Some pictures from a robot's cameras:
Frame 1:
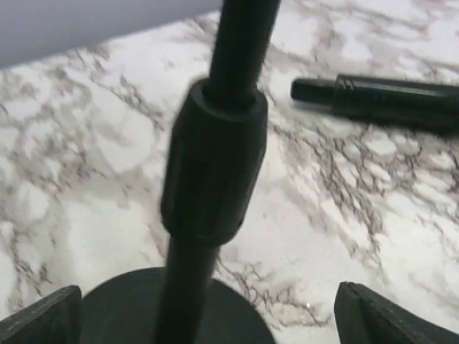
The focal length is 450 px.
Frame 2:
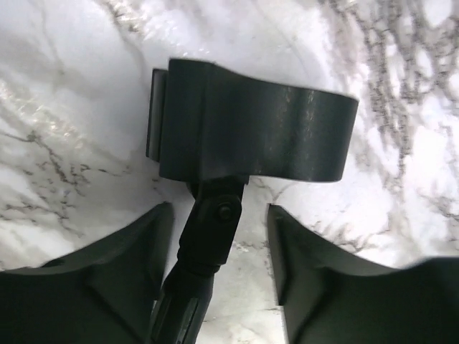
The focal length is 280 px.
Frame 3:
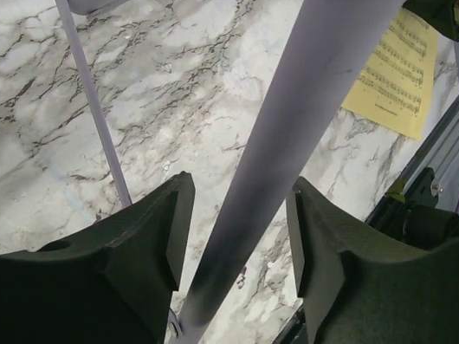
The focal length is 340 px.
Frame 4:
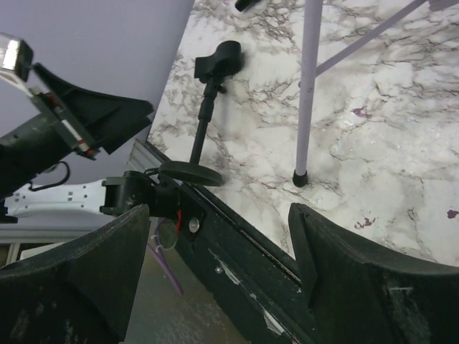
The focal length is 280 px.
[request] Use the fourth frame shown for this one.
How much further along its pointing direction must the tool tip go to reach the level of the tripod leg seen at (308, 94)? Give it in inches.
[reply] 5.7 in
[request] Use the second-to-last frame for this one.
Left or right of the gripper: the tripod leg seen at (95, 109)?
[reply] Left
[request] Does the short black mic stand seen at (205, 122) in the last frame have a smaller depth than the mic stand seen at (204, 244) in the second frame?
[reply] No
